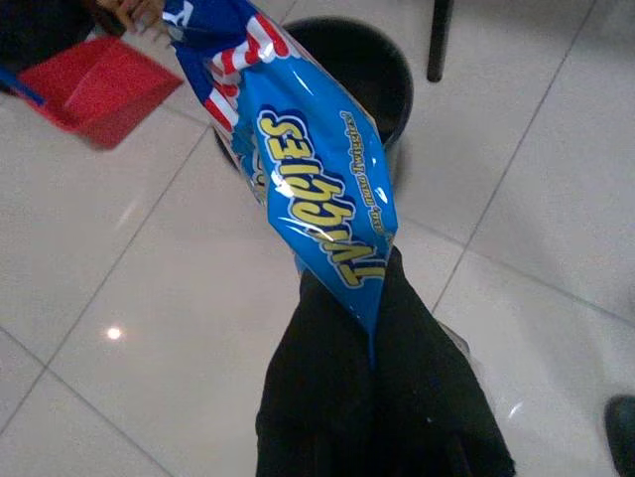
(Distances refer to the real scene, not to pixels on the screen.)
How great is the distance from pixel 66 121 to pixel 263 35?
945 mm

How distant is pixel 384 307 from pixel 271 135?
43mm

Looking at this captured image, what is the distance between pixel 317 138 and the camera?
83 millimetres

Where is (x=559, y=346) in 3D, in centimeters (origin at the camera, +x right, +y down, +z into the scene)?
(34.5, 15.1, 57.0)

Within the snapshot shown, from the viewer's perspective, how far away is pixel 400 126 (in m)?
0.45

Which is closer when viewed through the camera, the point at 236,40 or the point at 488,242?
the point at 236,40

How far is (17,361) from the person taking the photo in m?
0.75

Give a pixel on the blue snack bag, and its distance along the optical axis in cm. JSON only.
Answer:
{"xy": [299, 168], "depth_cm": 8.4}

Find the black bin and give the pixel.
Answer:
(382,75)

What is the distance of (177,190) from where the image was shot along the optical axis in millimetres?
770

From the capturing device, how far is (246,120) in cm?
8.9

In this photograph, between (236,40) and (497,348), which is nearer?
(236,40)

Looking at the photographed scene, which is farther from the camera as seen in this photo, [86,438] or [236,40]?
[86,438]

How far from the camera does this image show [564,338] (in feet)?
1.87

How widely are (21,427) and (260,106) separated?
0.88m

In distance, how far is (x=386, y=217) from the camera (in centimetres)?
8.3

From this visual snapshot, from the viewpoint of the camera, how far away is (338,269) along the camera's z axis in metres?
0.08

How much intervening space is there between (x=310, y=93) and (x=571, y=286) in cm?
63.7

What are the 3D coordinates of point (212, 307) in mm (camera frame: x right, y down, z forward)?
(-176, 115, 686)
